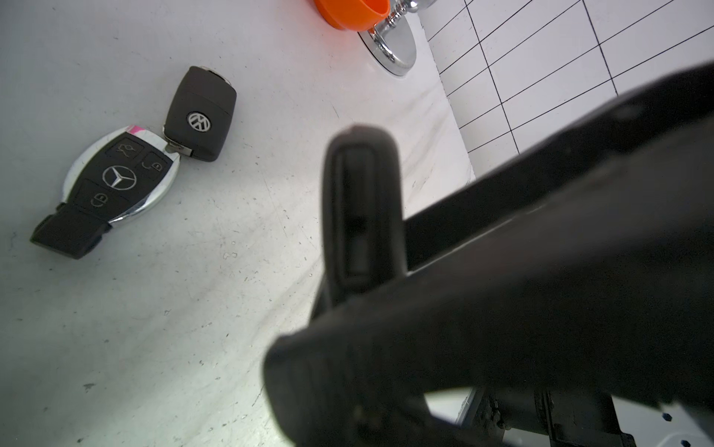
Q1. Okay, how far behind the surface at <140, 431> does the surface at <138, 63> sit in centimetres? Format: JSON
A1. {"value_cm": 3.7}

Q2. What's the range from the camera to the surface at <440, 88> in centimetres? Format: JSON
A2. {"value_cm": 55.4}

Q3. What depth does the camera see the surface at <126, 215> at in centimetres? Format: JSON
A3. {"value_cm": 13.0}

